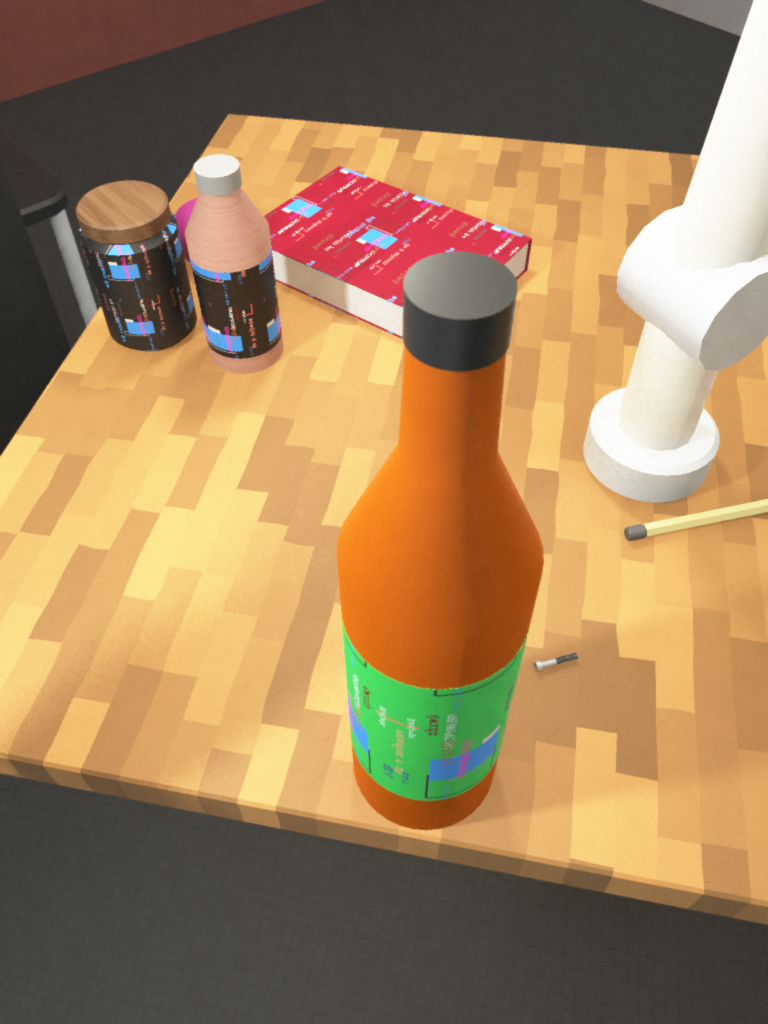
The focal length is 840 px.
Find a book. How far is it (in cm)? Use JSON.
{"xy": [374, 243], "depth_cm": 71.0}
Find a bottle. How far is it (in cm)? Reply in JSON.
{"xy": [439, 560], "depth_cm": 27.1}
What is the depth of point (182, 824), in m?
1.169
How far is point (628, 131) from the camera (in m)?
2.443
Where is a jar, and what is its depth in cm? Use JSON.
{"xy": [137, 264], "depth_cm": 60.4}
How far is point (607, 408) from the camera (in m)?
0.575
